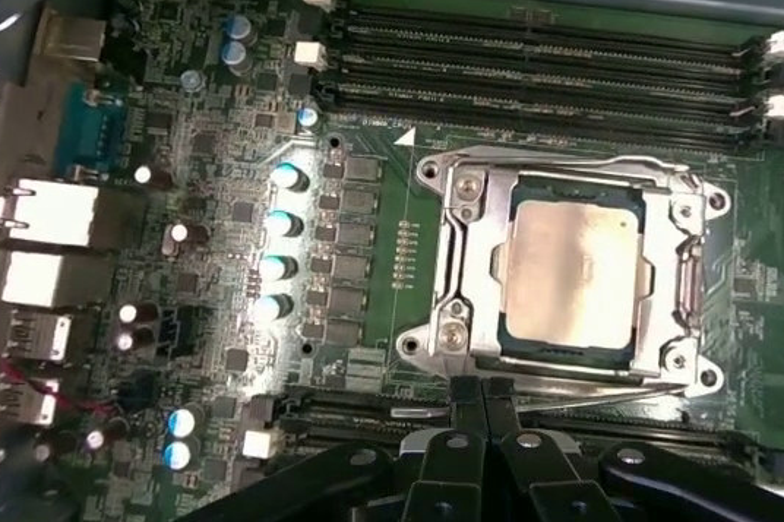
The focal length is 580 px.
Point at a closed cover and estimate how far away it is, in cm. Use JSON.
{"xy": [461, 262], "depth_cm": 18.1}
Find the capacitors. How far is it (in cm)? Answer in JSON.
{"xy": [278, 218], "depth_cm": 17.9}
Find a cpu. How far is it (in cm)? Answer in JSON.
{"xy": [571, 265], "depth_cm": 17.8}
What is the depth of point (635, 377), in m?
0.177
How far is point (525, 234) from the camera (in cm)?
18.0
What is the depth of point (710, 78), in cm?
19.1
